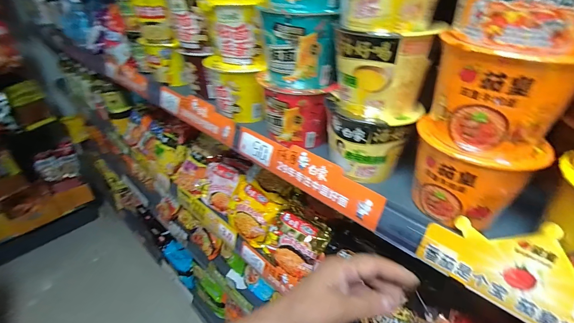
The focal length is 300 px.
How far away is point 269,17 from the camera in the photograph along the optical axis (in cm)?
41.0

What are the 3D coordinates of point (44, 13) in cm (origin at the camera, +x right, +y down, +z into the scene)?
(-107.5, -65.6, 131.1)

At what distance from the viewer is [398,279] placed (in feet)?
0.94

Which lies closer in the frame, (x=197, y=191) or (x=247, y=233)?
(x=247, y=233)

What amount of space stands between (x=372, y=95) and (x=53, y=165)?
2.68 m

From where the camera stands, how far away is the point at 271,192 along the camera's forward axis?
77.9 centimetres

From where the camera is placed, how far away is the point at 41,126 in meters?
2.08

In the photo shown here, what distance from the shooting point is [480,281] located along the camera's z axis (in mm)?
331

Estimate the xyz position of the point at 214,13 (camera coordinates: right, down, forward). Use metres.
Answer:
(-0.122, -0.248, 0.495)

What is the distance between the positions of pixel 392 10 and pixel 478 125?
0.14 m

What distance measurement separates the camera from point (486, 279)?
0.33m

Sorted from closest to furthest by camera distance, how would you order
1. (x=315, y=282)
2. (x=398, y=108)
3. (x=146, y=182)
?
(x=315, y=282) < (x=398, y=108) < (x=146, y=182)

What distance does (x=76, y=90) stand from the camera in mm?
1865

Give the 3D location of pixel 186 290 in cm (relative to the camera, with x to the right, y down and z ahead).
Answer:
(-53.2, 68.4, 156.8)

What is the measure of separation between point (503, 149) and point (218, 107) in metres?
0.47

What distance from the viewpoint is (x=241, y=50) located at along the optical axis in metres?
0.53

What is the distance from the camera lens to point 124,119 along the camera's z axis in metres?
1.32

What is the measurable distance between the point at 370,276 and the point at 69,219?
2688 millimetres

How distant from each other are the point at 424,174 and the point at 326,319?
207 mm

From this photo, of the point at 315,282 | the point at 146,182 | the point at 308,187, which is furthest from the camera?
the point at 146,182

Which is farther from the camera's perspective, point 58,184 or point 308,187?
point 58,184

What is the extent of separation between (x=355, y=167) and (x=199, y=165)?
69.2 cm
